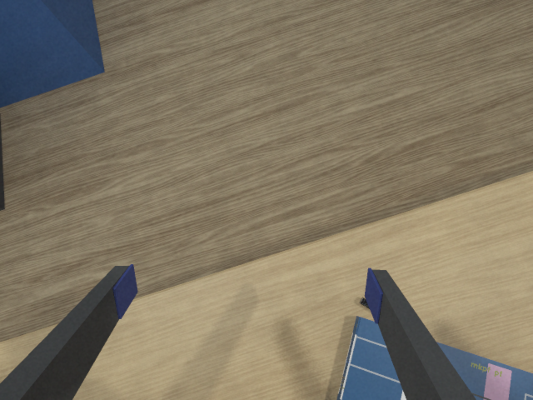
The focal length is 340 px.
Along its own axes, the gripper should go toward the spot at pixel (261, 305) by 0 centimeters right and 9 centimeters down.
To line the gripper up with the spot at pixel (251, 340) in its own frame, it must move 11 centimeters down.
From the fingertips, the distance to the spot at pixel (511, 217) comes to 23 centimeters.
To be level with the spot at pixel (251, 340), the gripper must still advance 8 centimeters.
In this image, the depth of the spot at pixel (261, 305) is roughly 27 centimeters.
